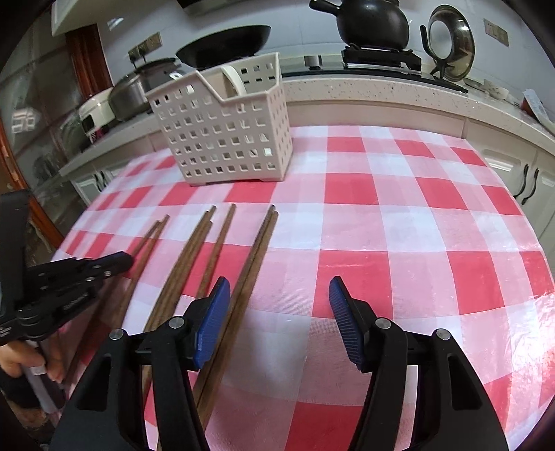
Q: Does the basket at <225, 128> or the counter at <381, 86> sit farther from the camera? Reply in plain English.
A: Of the basket at <225, 128> and the counter at <381, 86>, the one farther from the camera is the counter.
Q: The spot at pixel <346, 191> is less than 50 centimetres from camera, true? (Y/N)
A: Y.
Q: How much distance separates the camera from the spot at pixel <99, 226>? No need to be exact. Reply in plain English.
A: The depth of the spot at pixel <99, 226> is 28 centimetres.
